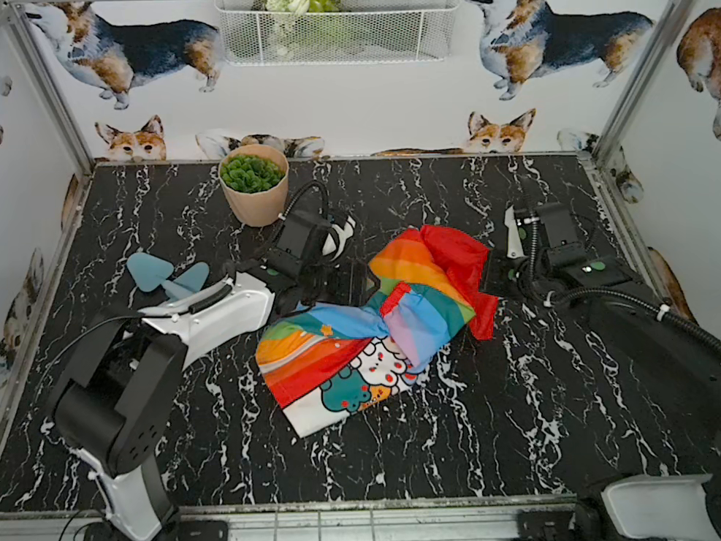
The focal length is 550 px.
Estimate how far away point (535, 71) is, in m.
1.124
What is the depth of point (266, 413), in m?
0.879
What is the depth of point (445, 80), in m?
1.143
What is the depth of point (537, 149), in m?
1.285
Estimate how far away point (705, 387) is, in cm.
47.6
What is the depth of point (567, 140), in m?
1.267
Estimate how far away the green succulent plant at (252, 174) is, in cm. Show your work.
Opposite edges: (221, 174), (284, 174)
True span ≈ 12.3 cm
Span in pixels = 284 - 221 = 63 px
Depth = focal length * true span / span in pixels = 550 * 12.3 / 63 = 107.4 cm
